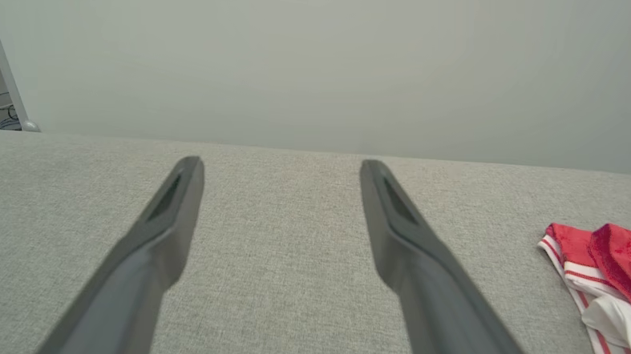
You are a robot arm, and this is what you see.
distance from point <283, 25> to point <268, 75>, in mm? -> Around 89 mm, point to point.
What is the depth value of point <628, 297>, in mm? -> I'd say 268 mm.
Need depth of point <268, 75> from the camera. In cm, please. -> 64.1 cm or so.
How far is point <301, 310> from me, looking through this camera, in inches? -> Estimated at 10.5 in.
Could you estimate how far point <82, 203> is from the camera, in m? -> Maybe 0.349 m.
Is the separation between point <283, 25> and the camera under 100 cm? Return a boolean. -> true
